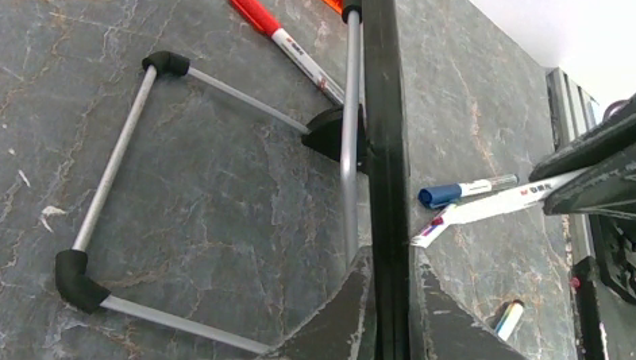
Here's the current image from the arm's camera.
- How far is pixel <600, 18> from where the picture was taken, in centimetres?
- approx. 73.3 cm
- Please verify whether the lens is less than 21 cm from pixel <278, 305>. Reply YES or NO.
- NO
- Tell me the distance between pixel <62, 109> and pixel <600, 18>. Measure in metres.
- approx. 0.689 m
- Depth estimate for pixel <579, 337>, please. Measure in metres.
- approx. 0.425 m
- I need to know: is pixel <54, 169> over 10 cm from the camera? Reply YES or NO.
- YES
